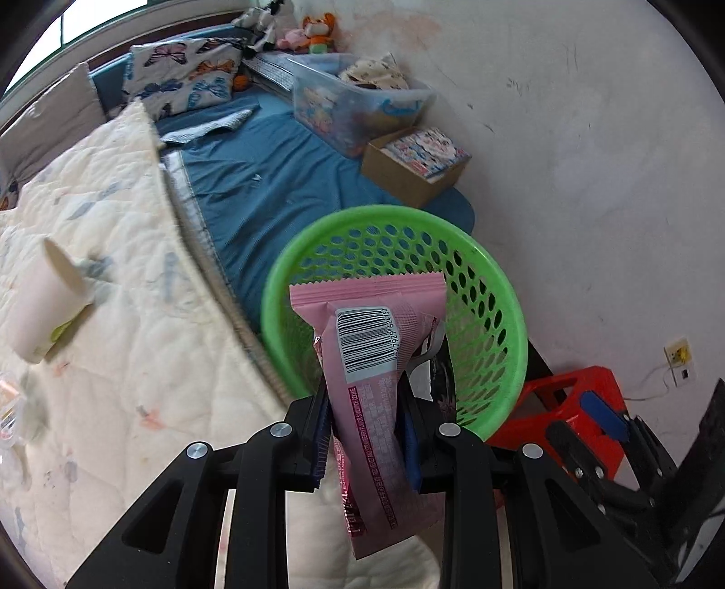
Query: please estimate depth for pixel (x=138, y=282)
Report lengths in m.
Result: About 0.171 m from the camera.
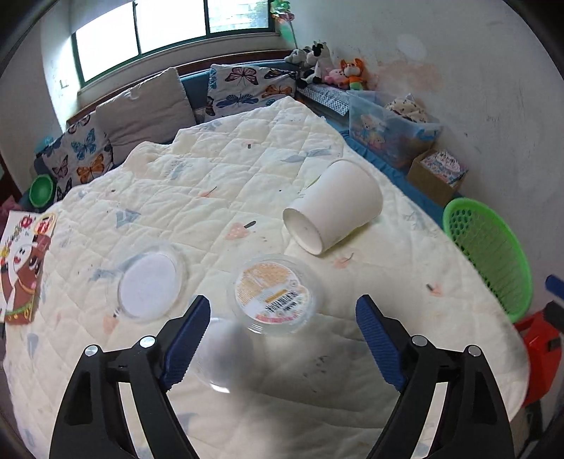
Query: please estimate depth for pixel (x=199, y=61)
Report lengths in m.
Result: About 1.186 m from the camera.
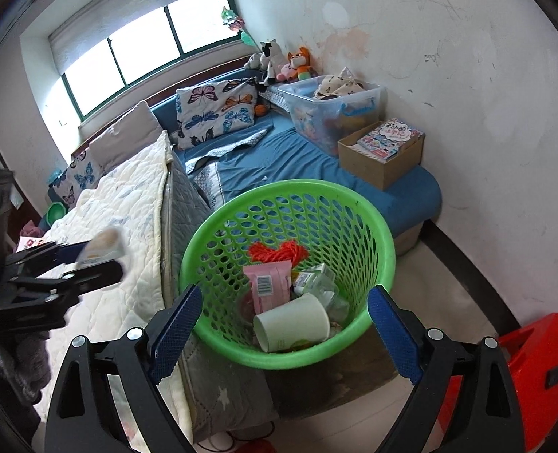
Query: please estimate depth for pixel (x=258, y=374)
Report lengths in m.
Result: About 0.343 m from the camera.
